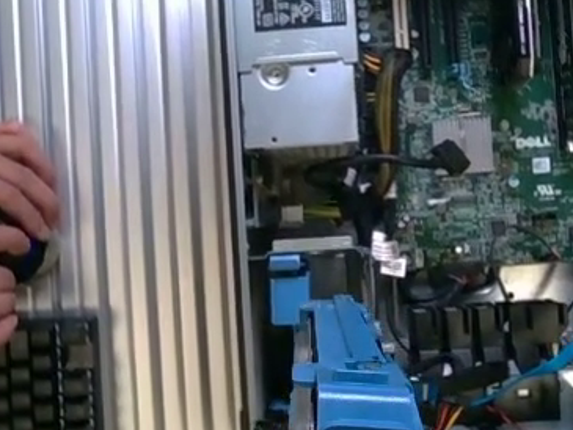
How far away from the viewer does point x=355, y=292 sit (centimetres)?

34.8

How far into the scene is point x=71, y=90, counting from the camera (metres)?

0.523

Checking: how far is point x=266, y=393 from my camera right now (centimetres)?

39.4

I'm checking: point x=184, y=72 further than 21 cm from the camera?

yes

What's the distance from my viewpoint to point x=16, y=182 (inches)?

18.8

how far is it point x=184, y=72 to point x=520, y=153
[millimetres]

279

